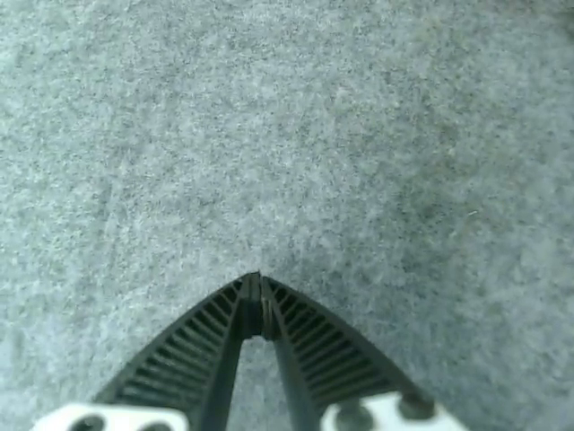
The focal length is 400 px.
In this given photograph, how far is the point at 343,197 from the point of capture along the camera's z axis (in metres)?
0.17

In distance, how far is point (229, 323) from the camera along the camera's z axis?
10.3cm

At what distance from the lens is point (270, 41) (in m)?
0.19

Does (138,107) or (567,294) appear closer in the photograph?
(567,294)

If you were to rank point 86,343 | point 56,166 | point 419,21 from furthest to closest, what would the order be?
point 419,21, point 56,166, point 86,343

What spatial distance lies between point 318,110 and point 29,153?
0.421 ft

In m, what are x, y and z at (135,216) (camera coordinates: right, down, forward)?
(-0.062, 0.001, 0.168)

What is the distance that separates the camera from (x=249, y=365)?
0.492 ft

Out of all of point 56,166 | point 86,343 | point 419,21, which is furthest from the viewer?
point 419,21

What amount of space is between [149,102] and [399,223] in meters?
0.12

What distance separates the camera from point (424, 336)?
0.502 feet

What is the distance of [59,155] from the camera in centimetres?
17.7

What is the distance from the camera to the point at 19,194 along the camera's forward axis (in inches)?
6.75

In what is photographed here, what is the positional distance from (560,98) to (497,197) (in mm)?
59

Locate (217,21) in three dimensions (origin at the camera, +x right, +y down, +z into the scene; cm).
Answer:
(-3.3, -9.4, 19.6)

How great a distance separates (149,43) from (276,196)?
0.321ft

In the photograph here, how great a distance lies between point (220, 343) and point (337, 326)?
28mm

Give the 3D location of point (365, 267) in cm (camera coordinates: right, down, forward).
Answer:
(3.2, 2.0, 16.1)

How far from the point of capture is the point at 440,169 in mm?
173

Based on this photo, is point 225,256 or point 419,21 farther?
point 419,21

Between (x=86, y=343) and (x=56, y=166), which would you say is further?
(x=56, y=166)

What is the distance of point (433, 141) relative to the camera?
176 mm

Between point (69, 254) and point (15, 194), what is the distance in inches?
1.48
